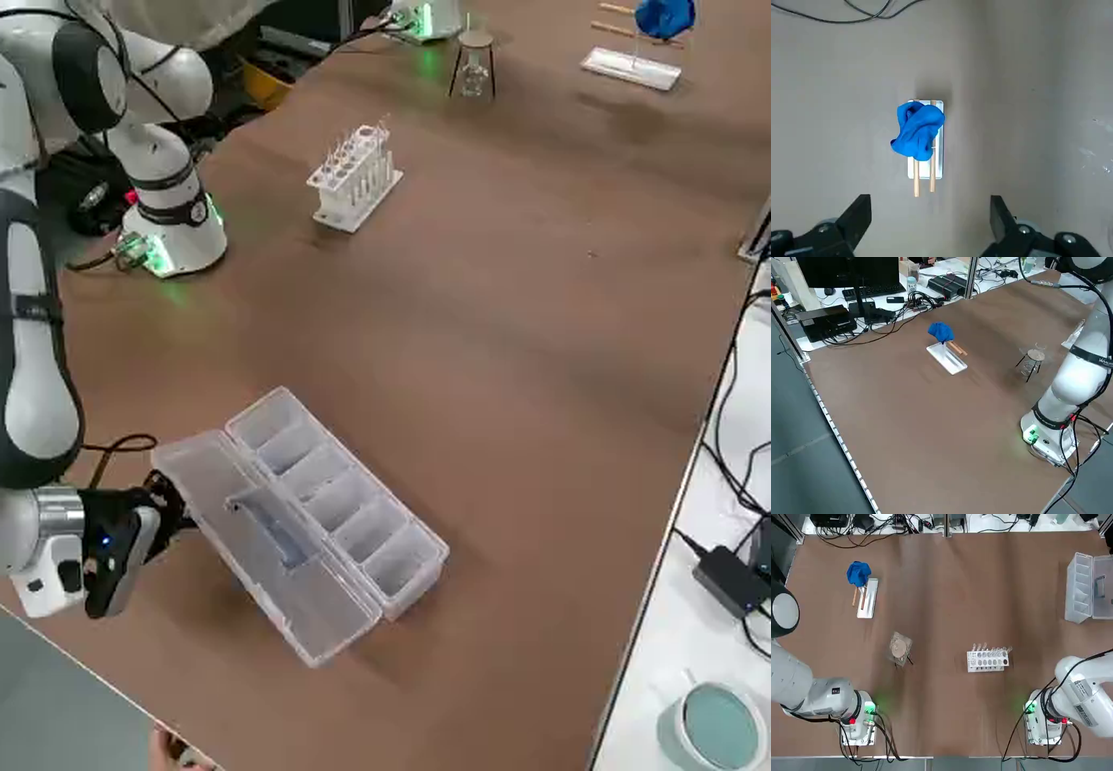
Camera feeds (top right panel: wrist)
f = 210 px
depth from camera for the rag rack located at x=926, y=166
(Unit: millimetres) Number only.
609

Has point x=929, y=87 got more than 300 millimetres of space between it and the camera?
yes

Where along the depth axis is point x=1100, y=139, counting from the camera (millimetres)? Number only.
643

Please report the distance between the lens and point x=801, y=241. (Unit: millimetres) Number only.
96

Compute the norm of the vector from point x=971, y=147 to point x=801, y=241. (Unit: millimetres) Number only.
567

Can you measure point x=929, y=87 to the rag rack located at x=926, y=166 (millimetres)? Number only.
231

How far into the scene is point x=1042, y=187, counting from the camera (millimetres)? Number only.
660

Range to point x=971, y=147 (millimetres)? Number only.
642

